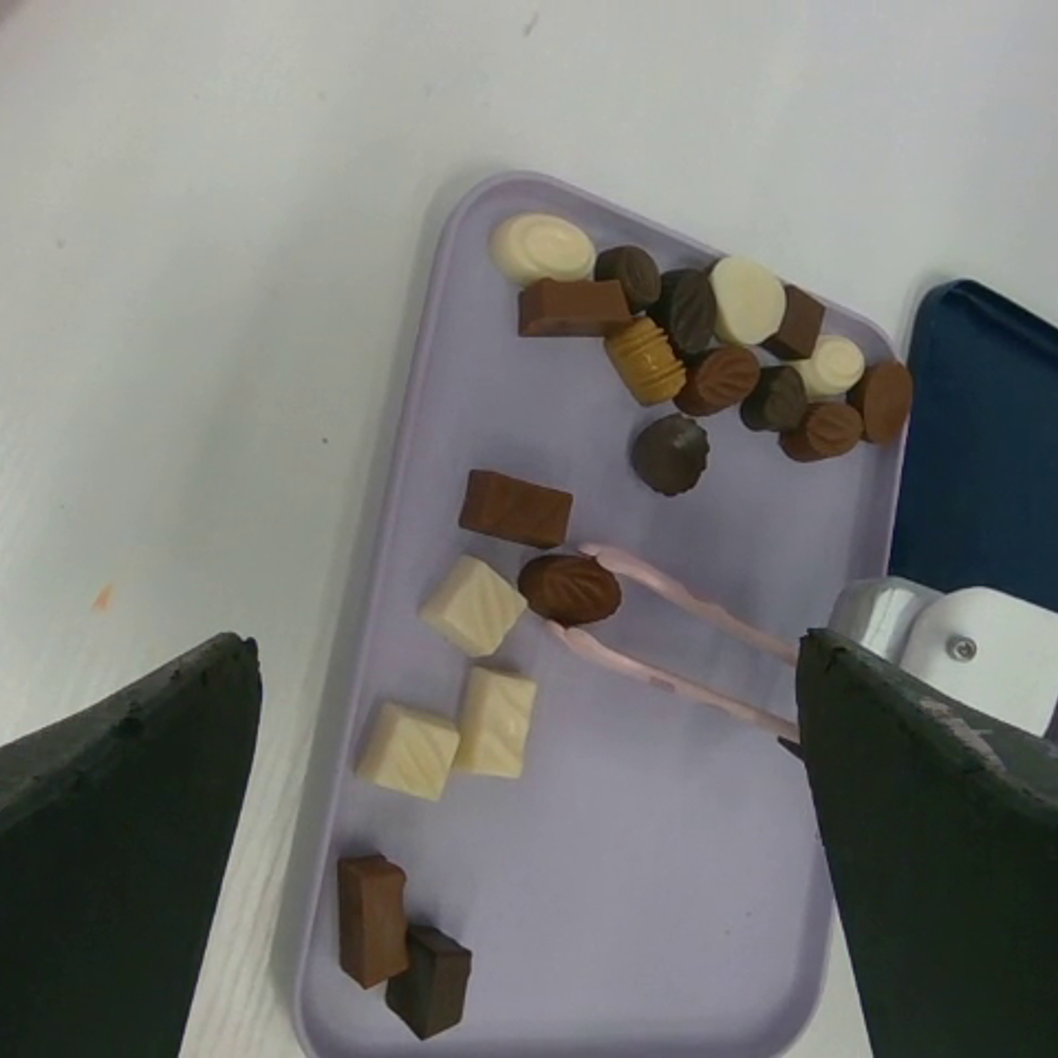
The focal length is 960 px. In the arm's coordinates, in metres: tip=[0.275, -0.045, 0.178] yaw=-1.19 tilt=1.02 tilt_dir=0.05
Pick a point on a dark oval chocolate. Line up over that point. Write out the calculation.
Dark oval chocolate: pixel (571, 589)
Spot straight below the gripper: (283, 618)
Gap right in the picture: about 0.086 m
Gap up in the picture: about 0.009 m
Picture right, in the arm's axes = (cos(yaw), sin(yaw)) = (cos(-1.19), sin(-1.19)) = (0.372, -0.928)
Picture up, in the arm's axes = (-sin(yaw), cos(yaw)) = (0.928, 0.372)
Move = gap right * picture right + gap up * picture up = 0.086 * (0.372, -0.928) + 0.009 * (0.928, 0.372) = (0.040, -0.076) m
Goal = tip + move = (0.275, -0.045) + (0.040, -0.076) = (0.315, -0.121) m
Length of the move = sqrt(0.040^2 + (-0.076)^2) = 0.086 m
Lined up before moving (within 0.02 m)? 0.086 >= 0.02, so no
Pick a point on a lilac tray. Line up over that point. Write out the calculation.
Lilac tray: pixel (622, 871)
Spot straight below the gripper: (283, 618)
Gap right in the picture: about 0.125 m
Gap up in the picture: about -0.096 m
Picture right, in the arm's axes = (cos(yaw), sin(yaw)) = (cos(-1.19), sin(-1.19)) = (0.372, -0.928)
Picture up, in the arm's axes = (-sin(yaw), cos(yaw)) = (0.928, 0.372)
Move = gap right * picture right + gap up * picture up = 0.125 * (0.372, -0.928) + (-0.096) * (0.928, 0.372) = (-0.043, -0.152) m
Goal = tip + move = (0.275, -0.045) + (-0.043, -0.152) = (0.232, -0.197) m
Length of the move = sqrt((-0.043)^2 + (-0.152)^2) = 0.158 m
Lined up before moving (within 0.02 m)? 0.158 >= 0.02, so no
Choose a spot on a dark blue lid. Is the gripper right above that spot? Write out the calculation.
Dark blue lid: pixel (1039, 430)
Spot straight below the gripper: (283, 618)
Gap right in the picture: about 0.370 m
Gap up in the picture: about 0.085 m
Picture right, in the arm's axes = (cos(yaw), sin(yaw)) = (cos(-1.19), sin(-1.19)) = (0.372, -0.928)
Picture up, in the arm's axes = (-sin(yaw), cos(yaw)) = (0.928, 0.372)
Move = gap right * picture right + gap up * picture up = 0.370 * (0.372, -0.928) + 0.085 * (0.928, 0.372) = (0.217, -0.312) m
Goal = tip + move = (0.275, -0.045) + (0.217, -0.312) = (0.492, -0.357) m
Length of the move = sqrt(0.217^2 + (-0.312)^2) = 0.380 m
Lined up (within 0.02 m)? 0.380 >= 0.02, so no
